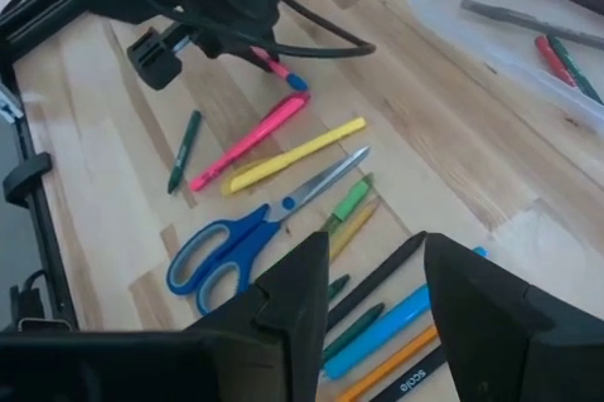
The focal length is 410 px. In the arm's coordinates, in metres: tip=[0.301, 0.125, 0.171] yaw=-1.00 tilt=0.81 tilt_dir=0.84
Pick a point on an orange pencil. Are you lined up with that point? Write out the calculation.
Orange pencil: at (401, 359)
Going straight down, the gripper lands at: (432, 315)
Error right in the picture: about -0.022 m
Error up in the picture: about -0.026 m
Picture right, in the arm's axes = (cos(yaw), sin(yaw)) = (cos(-1.00), sin(-1.00)) = (0.540, -0.841)
Picture up, in the arm's axes = (-sin(yaw), cos(yaw)) = (0.841, 0.540)
Move = error right * picture right + error up * picture up = -0.022 * (0.540, -0.841) + (-0.026) * (0.841, 0.540) = (-0.034, 0.004) m
New position = tip + move = (0.301, 0.125) + (-0.034, 0.004) = (0.267, 0.129) m
Distance to move = sqrt((-0.034)^2 + 0.004^2) = 0.034 m
Lined up (within 0.02 m)? 0.034 >= 0.02, so no
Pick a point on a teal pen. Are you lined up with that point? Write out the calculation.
Teal pen: at (196, 117)
Going straight down, the gripper lands at: (432, 315)
Error right in the picture: about -0.213 m
Error up in the picture: about 0.194 m
Picture right, in the arm's axes = (cos(yaw), sin(yaw)) = (cos(-1.00), sin(-1.00)) = (0.540, -0.841)
Picture up, in the arm's axes = (-sin(yaw), cos(yaw)) = (0.841, 0.540)
Move = error right * picture right + error up * picture up = -0.213 * (0.540, -0.841) + 0.194 * (0.841, 0.540) = (0.048, 0.284) m
New position = tip + move = (0.301, 0.125) + (0.048, 0.284) = (0.349, 0.409) m
Distance to move = sqrt(0.048^2 + 0.284^2) = 0.288 m
Lined up (within 0.02 m)? 0.288 >= 0.02, so no
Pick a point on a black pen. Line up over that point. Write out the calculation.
Black pen: at (597, 4)
Going straight down, the gripper lands at: (432, 315)
Error right in the picture: about 0.152 m
Error up in the picture: about 0.231 m
Picture right, in the arm's axes = (cos(yaw), sin(yaw)) = (cos(-1.00), sin(-1.00)) = (0.540, -0.841)
Picture up, in the arm's axes = (-sin(yaw), cos(yaw)) = (0.841, 0.540)
Move = error right * picture right + error up * picture up = 0.152 * (0.540, -0.841) + 0.231 * (0.841, 0.540) = (0.276, -0.003) m
New position = tip + move = (0.301, 0.125) + (0.276, -0.003) = (0.577, 0.122) m
Distance to move = sqrt(0.276^2 + (-0.003)^2) = 0.276 m
Already lined up (within 0.02 m)? 0.276 >= 0.02, so no
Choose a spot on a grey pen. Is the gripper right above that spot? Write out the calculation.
Grey pen: at (498, 13)
Going straight down, the gripper lands at: (432, 315)
Error right in the picture: about 0.081 m
Error up in the picture: about 0.248 m
Picture right, in the arm's axes = (cos(yaw), sin(yaw)) = (cos(-1.00), sin(-1.00)) = (0.540, -0.841)
Picture up, in the arm's axes = (-sin(yaw), cos(yaw)) = (0.841, 0.540)
Move = error right * picture right + error up * picture up = 0.081 * (0.540, -0.841) + 0.248 * (0.841, 0.540) = (0.252, 0.066) m
New position = tip + move = (0.301, 0.125) + (0.252, 0.066) = (0.553, 0.191) m
Distance to move = sqrt(0.252^2 + 0.066^2) = 0.260 m
Lined up (within 0.02 m)? 0.260 >= 0.02, so no
